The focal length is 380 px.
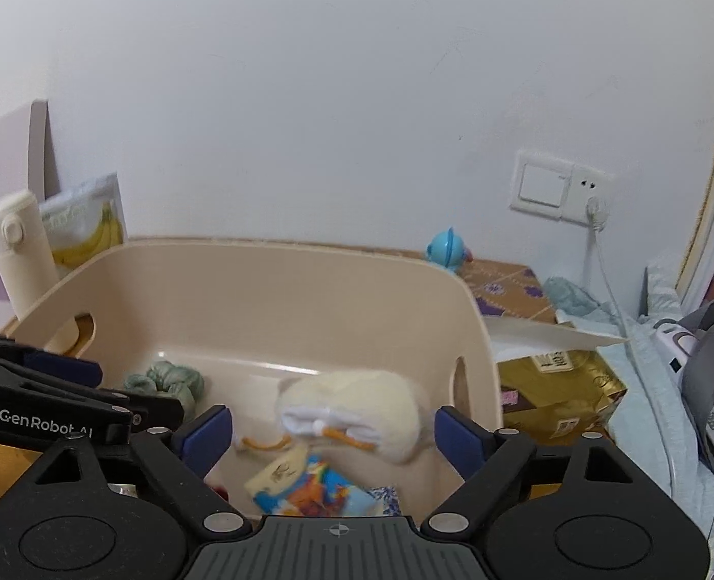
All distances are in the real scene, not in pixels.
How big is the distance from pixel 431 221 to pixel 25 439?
534mm

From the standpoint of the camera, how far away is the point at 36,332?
19.9 centimetres

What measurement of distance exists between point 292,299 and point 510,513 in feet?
0.852

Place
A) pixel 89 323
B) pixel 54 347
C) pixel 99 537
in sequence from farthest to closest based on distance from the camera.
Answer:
1. pixel 89 323
2. pixel 54 347
3. pixel 99 537

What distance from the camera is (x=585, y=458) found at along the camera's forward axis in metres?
0.071

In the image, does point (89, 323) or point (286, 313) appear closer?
point (286, 313)

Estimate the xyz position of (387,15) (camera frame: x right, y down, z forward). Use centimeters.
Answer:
(4.4, -35.9, 40.3)

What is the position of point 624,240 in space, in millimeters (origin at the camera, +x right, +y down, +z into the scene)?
(445, -92, 522)

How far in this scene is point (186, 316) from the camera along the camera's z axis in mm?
318

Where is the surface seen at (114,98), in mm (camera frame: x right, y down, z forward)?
(-378, -319, 467)

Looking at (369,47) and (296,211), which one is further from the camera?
(296,211)

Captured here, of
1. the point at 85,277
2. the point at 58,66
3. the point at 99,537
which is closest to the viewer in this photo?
the point at 99,537

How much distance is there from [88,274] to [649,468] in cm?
52.3

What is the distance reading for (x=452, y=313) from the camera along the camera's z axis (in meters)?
0.257

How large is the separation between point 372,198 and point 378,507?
16.70 inches

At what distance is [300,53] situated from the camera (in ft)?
1.438

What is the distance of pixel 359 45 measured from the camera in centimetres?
42.8

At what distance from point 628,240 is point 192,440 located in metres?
0.671

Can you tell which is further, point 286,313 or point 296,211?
point 296,211

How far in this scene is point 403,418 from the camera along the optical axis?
0.743 ft

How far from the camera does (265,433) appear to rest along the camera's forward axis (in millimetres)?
269

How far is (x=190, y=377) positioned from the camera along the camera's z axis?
285 millimetres

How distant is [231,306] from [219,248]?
5.2 centimetres
